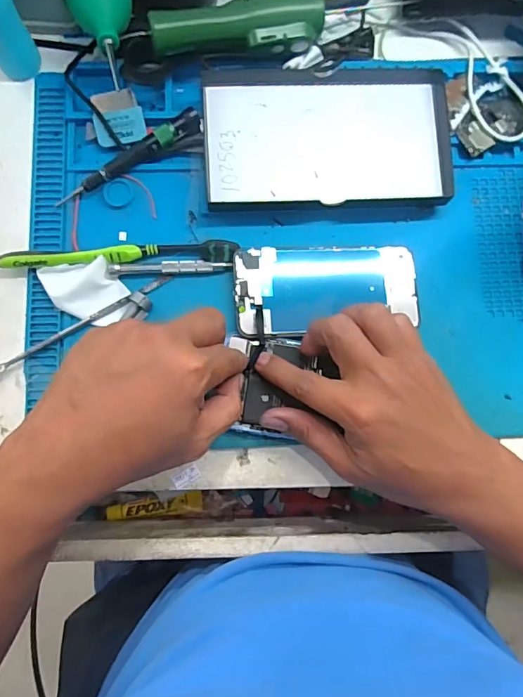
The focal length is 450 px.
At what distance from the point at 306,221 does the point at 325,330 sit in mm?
124

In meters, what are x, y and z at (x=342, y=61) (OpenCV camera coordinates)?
(0.069, -0.245, 0.396)

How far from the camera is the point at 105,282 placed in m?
0.351

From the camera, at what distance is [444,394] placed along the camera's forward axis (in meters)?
0.296

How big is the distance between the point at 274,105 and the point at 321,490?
0.346 metres

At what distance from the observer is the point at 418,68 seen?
397 millimetres

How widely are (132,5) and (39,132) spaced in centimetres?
12.5

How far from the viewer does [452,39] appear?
416 mm

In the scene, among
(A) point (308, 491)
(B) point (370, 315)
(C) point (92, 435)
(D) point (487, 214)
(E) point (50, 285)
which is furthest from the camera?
(A) point (308, 491)

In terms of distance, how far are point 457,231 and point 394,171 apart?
7.3 cm

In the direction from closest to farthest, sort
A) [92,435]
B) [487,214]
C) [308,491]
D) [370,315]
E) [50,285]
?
1. [92,435]
2. [370,315]
3. [50,285]
4. [487,214]
5. [308,491]

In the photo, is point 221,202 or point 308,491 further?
point 308,491

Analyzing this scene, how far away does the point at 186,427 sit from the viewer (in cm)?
24.8

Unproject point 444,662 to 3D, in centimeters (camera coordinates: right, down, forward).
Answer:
(10.2, 17.5, 24.5)

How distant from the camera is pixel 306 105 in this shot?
0.378 m

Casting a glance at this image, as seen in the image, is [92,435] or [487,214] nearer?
[92,435]

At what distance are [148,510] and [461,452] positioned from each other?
28.1 centimetres

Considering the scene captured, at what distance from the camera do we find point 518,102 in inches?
15.62

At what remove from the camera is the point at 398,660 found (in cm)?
24.7

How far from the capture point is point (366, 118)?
1.253 ft

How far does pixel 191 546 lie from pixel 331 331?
7.89 inches

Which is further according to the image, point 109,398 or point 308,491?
point 308,491

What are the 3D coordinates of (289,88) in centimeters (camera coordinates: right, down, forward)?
(2.3, -21.2, 37.8)
